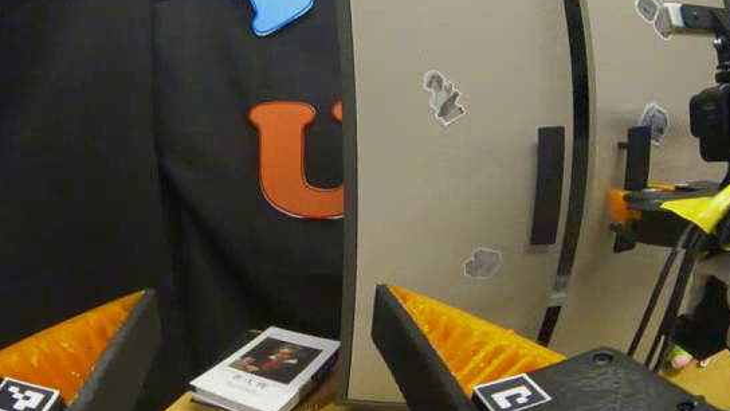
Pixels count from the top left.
[request] Not the pixel distance, the real one: how far is the surface at <490, 216> from the beige shoe cabinet at <439, 23>? Answer in m.
[reply] ~0.262 m.
[request] Could you estimate how far the beige shoe cabinet at <439, 23> is from the camera? Answer in m.
[reply] ~0.441 m.
[request] Give an estimate of the distance between the surface at <286, 367> and the surface at <367, 152>. Answer in m.
[reply] ~0.483 m.
[request] how far between the surface at <208, 163> and the surface at <271, 159>
Answer in m.
[reply] ~0.163 m.
